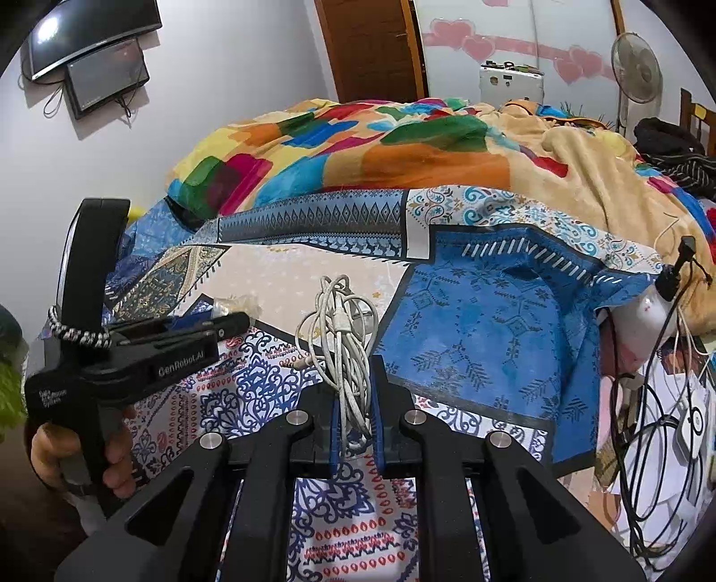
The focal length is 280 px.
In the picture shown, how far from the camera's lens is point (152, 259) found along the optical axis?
36.2cm

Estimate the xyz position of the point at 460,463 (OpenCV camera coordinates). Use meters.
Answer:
(0.028, 0.042, 0.056)

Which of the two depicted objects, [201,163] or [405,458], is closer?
[405,458]

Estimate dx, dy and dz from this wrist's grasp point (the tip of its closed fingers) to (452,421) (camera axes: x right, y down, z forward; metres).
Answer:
(0.056, 0.033, 0.006)

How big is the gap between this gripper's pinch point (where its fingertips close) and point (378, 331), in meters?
0.062

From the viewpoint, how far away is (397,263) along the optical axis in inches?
8.93

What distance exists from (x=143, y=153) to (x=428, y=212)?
1284mm

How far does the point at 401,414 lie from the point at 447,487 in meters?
0.033

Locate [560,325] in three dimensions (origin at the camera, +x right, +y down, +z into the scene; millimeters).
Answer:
(152, 21, 155)

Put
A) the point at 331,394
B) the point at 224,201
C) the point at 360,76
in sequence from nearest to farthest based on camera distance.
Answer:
the point at 331,394 → the point at 224,201 → the point at 360,76

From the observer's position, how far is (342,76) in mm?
1911

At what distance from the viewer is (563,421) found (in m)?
0.116

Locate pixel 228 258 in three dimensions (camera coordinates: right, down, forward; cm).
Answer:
(-13.6, -4.2, 28.9)

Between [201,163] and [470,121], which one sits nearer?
[470,121]

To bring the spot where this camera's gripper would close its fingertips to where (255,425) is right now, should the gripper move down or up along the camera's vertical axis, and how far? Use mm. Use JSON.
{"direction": "down", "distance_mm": 46}

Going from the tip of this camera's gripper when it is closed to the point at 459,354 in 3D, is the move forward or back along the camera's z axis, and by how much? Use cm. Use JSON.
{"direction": "forward", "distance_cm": 3.3}

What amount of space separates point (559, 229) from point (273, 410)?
0.288 m

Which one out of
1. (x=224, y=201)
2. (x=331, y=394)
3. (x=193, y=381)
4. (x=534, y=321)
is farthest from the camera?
(x=224, y=201)

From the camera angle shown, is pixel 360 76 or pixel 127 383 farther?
pixel 360 76

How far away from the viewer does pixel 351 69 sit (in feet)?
6.015

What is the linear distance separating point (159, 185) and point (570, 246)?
1.424m

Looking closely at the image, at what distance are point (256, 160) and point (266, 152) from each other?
3.1 cm

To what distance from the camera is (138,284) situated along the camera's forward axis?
1.098 feet

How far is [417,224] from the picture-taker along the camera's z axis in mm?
272

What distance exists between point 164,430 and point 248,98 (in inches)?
72.08

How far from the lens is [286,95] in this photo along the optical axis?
5.268ft

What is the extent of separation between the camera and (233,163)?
49.4cm
